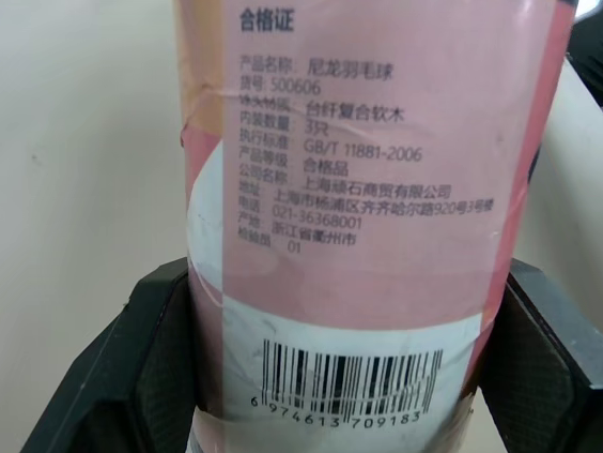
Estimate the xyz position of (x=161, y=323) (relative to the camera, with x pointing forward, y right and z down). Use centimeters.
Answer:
(6.6, -2.2, 1.5)

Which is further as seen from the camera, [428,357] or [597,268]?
[597,268]

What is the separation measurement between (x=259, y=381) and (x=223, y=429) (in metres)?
0.017

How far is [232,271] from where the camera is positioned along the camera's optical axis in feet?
0.198

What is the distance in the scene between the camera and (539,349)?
0.201 feet

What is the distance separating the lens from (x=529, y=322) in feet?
0.208

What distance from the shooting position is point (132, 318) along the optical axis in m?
0.067

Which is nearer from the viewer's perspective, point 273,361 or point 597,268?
point 273,361

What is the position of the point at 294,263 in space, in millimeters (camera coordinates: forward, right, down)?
(57, -1, 5)

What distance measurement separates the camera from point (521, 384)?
0.217 feet

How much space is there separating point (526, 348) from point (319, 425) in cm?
3.4

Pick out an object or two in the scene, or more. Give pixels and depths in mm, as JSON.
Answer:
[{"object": "barcode", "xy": [350, 375], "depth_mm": 59}, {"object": "printed label", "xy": [330, 131], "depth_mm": 53}, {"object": "pink tube", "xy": [370, 185], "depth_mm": 54}]

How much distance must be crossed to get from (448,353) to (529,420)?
1.8cm

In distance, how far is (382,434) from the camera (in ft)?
0.210

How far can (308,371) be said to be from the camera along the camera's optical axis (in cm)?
6.0

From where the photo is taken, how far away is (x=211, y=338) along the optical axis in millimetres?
68

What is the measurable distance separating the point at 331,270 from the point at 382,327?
0.42 inches
